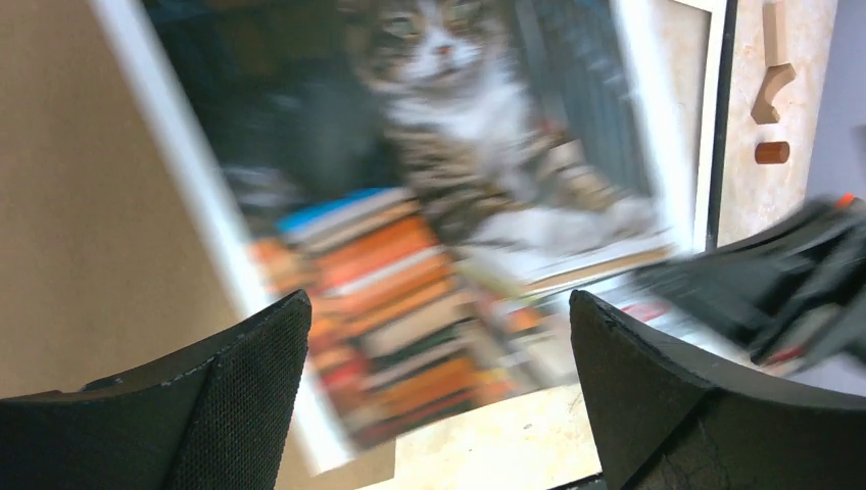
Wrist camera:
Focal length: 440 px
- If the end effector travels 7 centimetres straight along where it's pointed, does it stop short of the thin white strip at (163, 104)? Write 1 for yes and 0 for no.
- 1
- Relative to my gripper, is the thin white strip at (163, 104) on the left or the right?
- Left
